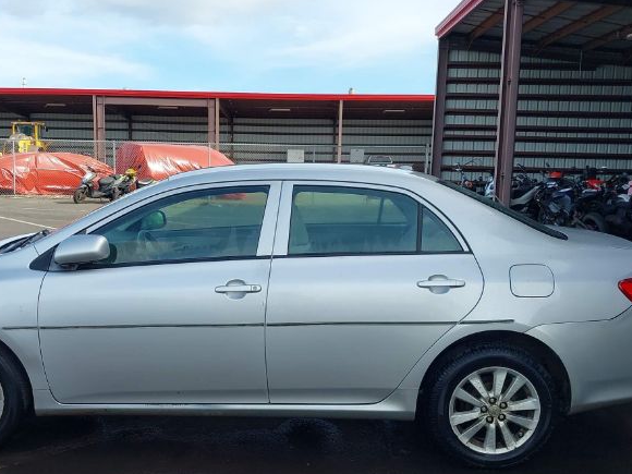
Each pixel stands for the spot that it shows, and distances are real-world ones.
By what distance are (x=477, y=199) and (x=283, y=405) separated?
5.07ft

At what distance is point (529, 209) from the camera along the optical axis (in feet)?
47.6

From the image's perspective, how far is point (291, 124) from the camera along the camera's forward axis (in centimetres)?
4074

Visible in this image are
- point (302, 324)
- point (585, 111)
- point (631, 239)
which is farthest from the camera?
point (585, 111)

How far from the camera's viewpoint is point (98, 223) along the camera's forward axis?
3705 millimetres

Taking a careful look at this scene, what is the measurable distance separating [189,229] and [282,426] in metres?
1.36

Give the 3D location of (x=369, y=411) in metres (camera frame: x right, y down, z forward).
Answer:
(0.28, 0.91, 3.63)

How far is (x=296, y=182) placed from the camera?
3.79 metres

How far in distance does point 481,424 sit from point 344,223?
1272 millimetres

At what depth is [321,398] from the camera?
143 inches

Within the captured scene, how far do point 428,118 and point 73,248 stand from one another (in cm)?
3667

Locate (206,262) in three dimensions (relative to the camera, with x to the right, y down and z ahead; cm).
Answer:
(-58, 13, 362)

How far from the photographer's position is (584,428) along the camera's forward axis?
14.3ft

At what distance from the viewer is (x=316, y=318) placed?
3510mm

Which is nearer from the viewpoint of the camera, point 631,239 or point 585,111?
point 631,239

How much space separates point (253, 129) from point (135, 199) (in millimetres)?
37648

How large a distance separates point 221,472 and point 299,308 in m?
0.97

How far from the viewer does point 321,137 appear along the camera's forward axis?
40.6 metres

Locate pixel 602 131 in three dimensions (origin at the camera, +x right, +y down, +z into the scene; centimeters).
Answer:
(929, -344, 2339)

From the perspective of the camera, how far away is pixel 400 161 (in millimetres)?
37431

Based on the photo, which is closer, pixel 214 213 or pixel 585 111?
pixel 214 213

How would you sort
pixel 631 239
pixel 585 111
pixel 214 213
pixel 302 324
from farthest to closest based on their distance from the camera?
pixel 585 111, pixel 631 239, pixel 214 213, pixel 302 324
